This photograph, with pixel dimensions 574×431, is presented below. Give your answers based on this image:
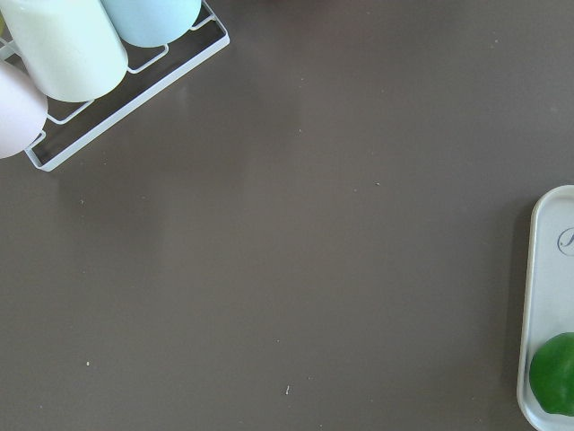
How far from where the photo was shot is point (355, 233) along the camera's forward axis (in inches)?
15.42

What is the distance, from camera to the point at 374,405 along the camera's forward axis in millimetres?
373

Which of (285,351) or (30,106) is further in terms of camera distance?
(285,351)

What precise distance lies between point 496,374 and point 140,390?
1.059ft

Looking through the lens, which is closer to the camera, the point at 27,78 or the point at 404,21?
the point at 27,78

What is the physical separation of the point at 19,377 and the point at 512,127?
522 millimetres

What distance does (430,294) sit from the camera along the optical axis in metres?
0.38

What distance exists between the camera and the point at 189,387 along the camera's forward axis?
1.251 ft

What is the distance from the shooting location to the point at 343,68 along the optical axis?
0.41 meters

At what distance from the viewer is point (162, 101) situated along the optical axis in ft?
1.36

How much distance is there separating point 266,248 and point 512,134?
10.14 inches

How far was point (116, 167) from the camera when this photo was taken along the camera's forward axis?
408mm

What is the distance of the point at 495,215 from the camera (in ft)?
1.27

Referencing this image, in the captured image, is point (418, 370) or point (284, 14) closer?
point (418, 370)

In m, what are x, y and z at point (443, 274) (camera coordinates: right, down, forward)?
(0.144, 0.052, 0.384)

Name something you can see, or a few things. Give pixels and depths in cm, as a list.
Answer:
- cup rack (136, 109): 41.4 cm

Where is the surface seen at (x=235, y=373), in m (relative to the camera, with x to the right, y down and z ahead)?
(-0.047, 0.142, 0.381)

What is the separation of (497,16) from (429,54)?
7.9 centimetres
